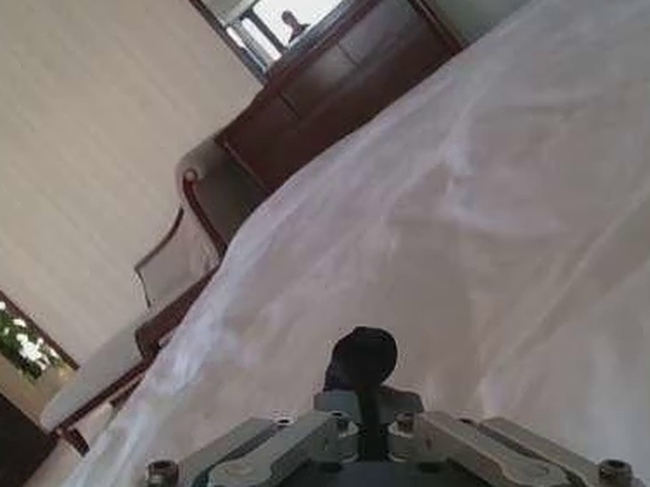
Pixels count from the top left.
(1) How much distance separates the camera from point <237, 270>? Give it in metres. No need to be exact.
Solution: 1.2
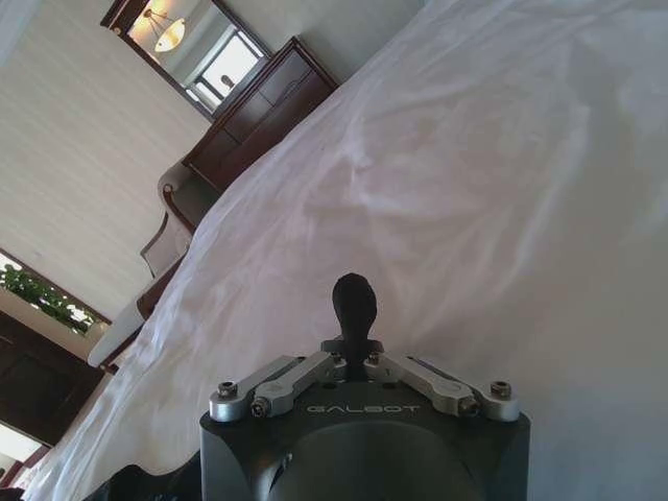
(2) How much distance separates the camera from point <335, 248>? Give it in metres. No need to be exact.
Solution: 0.4
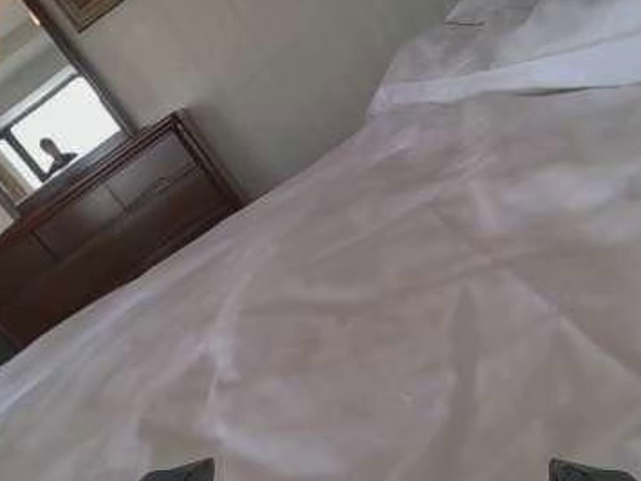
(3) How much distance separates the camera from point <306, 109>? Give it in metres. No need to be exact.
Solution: 3.4
